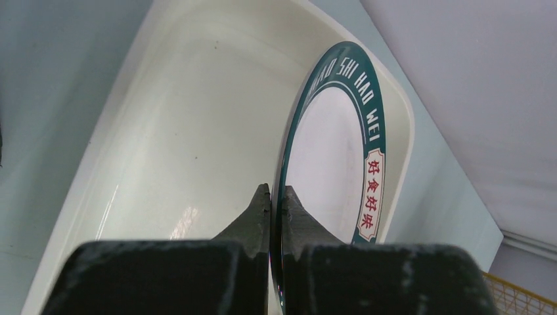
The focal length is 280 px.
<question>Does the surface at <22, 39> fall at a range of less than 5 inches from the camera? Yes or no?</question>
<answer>No</answer>
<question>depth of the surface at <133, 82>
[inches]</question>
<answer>Depth: 8.7 inches.</answer>
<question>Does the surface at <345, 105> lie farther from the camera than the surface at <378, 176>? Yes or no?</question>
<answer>No</answer>
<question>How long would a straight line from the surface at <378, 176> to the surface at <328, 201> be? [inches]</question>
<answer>That's roughly 2.8 inches.</answer>
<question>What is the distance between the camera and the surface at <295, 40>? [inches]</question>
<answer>10.0 inches or so.</answer>
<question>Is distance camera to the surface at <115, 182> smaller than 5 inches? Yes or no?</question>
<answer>No</answer>
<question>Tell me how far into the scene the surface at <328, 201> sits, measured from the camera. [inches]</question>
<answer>Looks like 8.5 inches.</answer>
